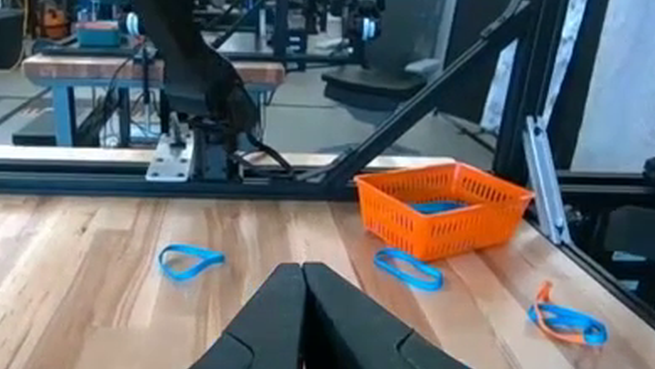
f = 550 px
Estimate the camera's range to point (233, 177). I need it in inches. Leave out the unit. 26.0
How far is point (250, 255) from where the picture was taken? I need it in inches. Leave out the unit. 20.5
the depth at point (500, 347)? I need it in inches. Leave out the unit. 16.7
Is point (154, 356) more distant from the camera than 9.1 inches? yes
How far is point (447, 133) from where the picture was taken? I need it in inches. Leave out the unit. 145.0
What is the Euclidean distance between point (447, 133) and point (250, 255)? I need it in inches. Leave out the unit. 129.7
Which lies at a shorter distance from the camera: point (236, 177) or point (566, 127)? point (236, 177)
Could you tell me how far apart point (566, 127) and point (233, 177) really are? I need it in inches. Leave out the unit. 110.3
